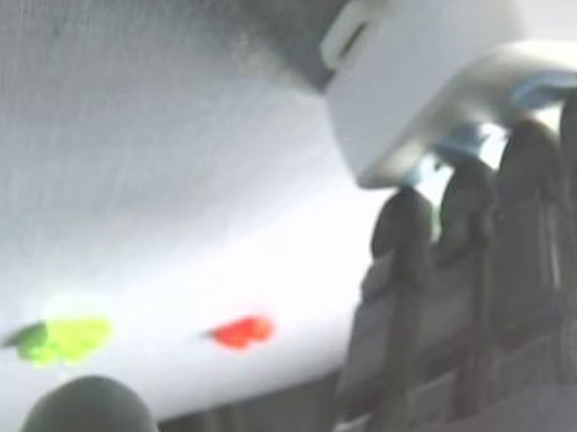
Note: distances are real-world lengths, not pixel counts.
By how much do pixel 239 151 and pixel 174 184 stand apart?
0.02 metres

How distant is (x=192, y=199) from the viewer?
0.21 m

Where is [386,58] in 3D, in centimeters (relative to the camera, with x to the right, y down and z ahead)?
(2.0, -3.1, 12.6)

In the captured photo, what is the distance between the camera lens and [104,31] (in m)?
0.13

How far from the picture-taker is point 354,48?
0.476 feet

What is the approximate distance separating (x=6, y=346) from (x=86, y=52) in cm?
20.4

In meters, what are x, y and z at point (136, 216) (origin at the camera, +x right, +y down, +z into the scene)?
(-0.047, 0.001, 0.208)

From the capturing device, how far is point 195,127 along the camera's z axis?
0.17 meters

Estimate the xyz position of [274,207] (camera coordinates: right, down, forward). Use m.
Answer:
(-0.005, -0.003, 0.237)

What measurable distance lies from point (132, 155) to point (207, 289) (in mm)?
145

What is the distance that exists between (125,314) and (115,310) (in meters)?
0.01

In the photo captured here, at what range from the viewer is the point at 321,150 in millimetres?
203

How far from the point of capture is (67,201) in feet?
0.61

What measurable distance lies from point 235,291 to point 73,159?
169 millimetres

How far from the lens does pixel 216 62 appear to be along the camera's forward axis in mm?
147

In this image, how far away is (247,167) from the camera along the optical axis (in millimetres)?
199

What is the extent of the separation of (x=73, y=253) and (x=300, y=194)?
7.9 cm

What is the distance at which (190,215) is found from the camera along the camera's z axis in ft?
0.72
